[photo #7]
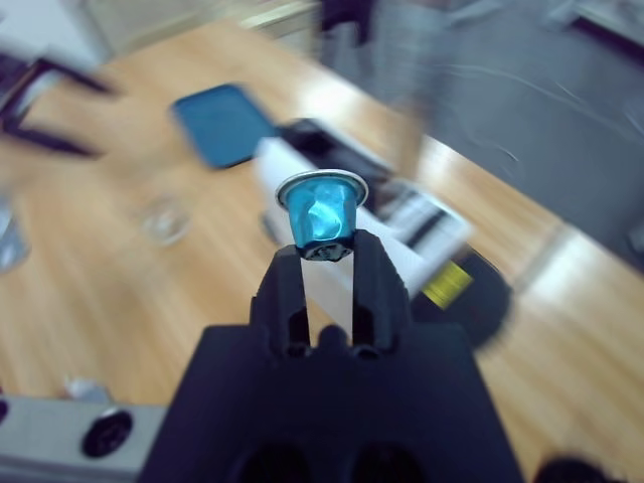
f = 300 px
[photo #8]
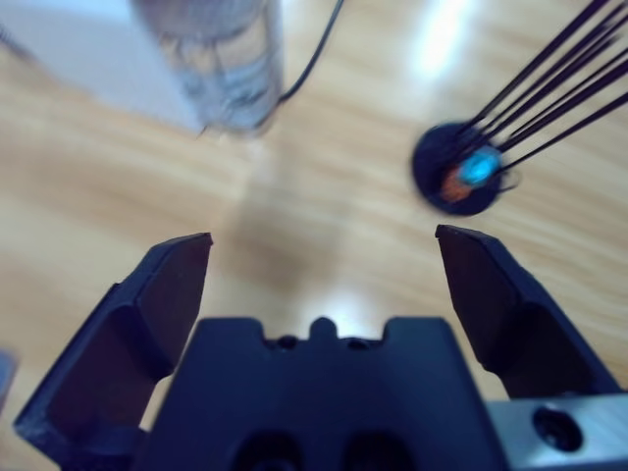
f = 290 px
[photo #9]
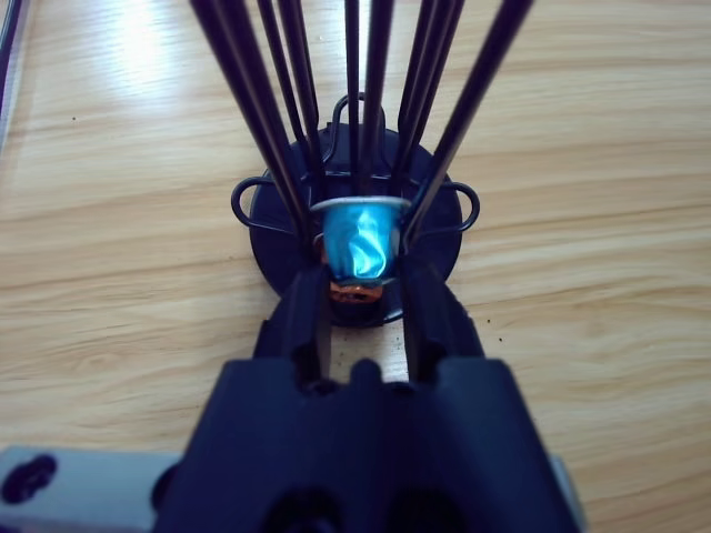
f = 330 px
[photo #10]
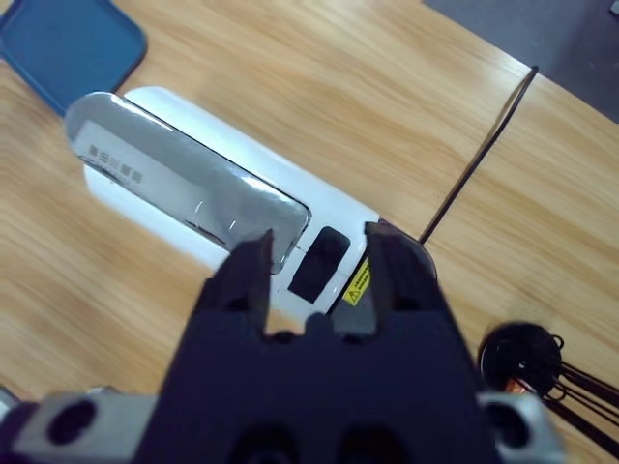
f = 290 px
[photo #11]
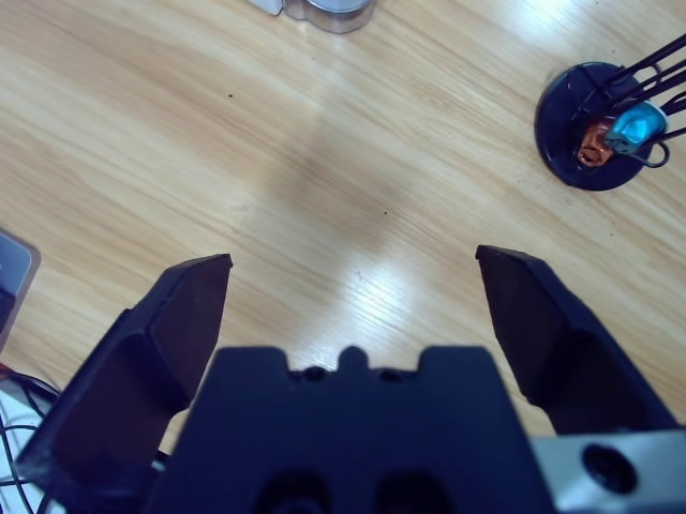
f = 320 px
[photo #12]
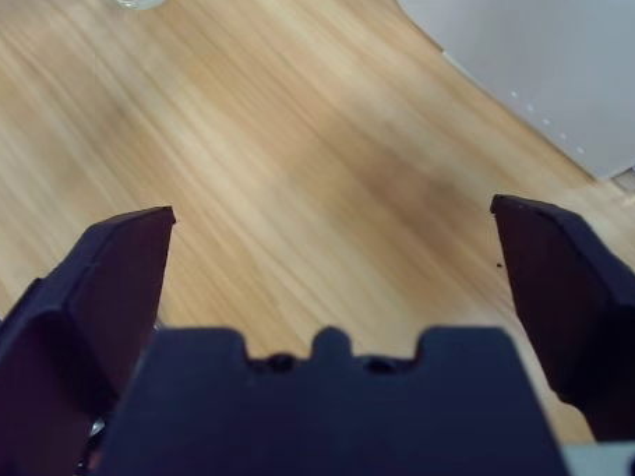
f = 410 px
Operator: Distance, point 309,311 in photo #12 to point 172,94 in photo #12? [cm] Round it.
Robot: roughly 19 centimeters
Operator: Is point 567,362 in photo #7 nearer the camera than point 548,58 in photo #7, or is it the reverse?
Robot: point 567,362 in photo #7
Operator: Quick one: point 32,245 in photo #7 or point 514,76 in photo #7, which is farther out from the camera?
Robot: point 514,76 in photo #7
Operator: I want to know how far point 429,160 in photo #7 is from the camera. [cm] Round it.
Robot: roughly 59 centimeters
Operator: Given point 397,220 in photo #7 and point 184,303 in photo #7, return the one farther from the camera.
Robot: point 184,303 in photo #7
